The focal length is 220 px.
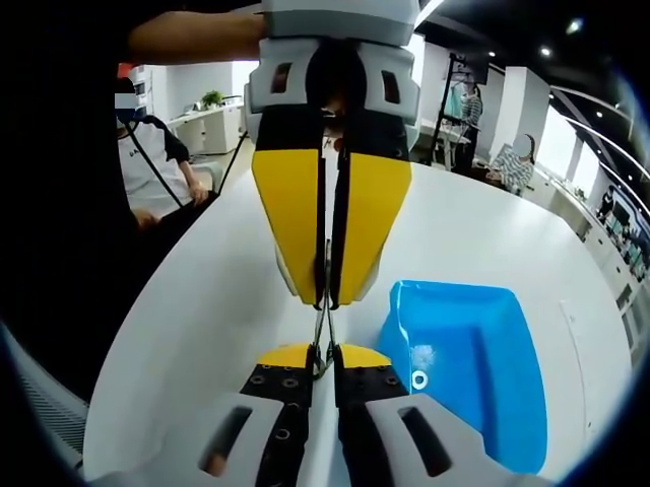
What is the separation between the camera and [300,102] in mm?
65

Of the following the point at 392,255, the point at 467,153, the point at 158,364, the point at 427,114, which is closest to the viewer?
the point at 158,364

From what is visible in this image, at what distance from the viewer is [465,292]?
0.136 m

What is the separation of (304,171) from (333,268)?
0.100 ft

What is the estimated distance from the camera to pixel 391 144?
0.063 m

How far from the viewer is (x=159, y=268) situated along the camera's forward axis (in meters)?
0.191

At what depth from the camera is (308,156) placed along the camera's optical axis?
61 mm

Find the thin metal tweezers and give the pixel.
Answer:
(323, 326)

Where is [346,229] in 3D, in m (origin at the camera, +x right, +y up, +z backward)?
(0.006, 0.005, -0.062)

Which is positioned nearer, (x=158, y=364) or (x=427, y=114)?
(x=158, y=364)

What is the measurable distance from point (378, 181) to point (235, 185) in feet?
1.129

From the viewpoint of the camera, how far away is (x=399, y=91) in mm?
69

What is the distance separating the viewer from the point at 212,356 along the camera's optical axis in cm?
13.4

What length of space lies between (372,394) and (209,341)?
13.8 cm

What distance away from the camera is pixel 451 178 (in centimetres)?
47.7

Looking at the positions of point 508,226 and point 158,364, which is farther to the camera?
point 508,226

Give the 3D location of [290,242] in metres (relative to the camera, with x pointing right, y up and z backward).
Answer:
(-0.010, 0.001, -0.061)
